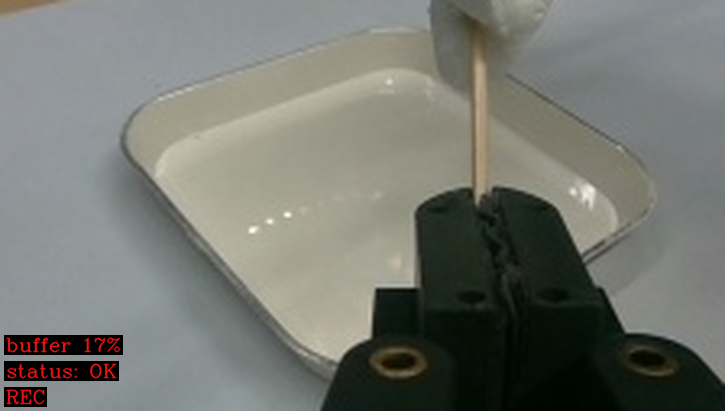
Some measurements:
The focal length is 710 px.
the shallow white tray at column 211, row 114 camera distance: 0.28 meters
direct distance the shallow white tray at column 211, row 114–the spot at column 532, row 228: 0.21 meters
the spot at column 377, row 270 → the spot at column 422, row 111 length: 0.10 meters
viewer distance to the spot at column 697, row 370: 0.07 meters
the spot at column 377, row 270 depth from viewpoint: 0.23 meters
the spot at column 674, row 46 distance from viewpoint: 0.36 meters
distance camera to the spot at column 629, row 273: 0.24 meters
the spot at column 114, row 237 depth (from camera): 0.24 meters
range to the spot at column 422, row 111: 0.30 meters
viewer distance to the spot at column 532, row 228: 0.09 meters
